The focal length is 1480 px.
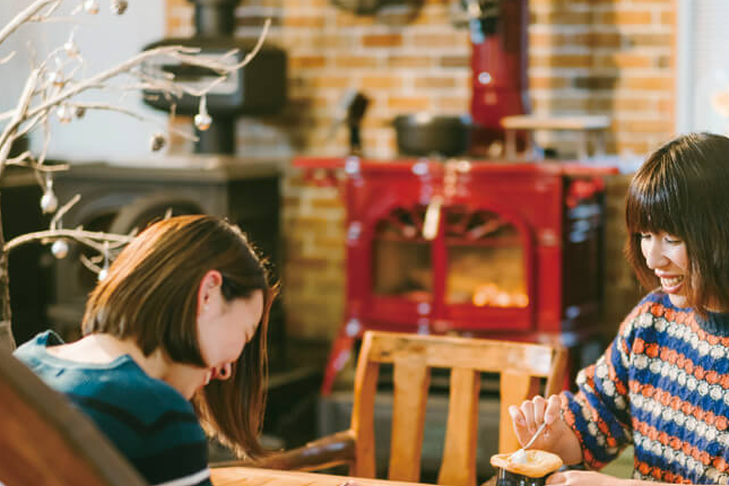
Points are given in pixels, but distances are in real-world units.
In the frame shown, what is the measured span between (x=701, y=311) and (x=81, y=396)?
3.30ft

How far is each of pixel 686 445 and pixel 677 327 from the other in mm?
188

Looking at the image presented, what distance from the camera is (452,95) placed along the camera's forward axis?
16.3 ft

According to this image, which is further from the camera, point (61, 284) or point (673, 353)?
point (61, 284)

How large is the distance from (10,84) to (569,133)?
212cm

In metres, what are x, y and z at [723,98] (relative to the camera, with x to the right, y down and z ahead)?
(1.04, -0.42, 4.27)

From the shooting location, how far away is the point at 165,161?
4696 millimetres

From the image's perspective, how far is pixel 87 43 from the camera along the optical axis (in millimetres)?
5527

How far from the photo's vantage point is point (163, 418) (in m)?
1.52

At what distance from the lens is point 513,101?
15.1 ft

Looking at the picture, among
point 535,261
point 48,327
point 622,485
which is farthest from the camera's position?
point 48,327

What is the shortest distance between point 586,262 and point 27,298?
6.46 feet

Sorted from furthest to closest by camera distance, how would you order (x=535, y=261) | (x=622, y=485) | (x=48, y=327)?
(x=48, y=327) → (x=535, y=261) → (x=622, y=485)

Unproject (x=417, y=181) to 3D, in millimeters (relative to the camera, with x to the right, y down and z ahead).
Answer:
(157, -181, 4381)

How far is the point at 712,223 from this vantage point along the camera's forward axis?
6.85ft

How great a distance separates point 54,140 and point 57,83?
11.1ft

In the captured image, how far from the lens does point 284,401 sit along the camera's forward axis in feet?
15.9

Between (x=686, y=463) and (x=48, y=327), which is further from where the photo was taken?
(x=48, y=327)

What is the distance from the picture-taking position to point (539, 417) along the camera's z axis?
2.33 meters

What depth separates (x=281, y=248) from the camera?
5.14 meters

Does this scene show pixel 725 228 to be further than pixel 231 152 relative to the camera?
No

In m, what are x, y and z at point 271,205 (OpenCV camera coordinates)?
(-0.31, -0.12, 4.94)

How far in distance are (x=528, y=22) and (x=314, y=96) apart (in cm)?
84
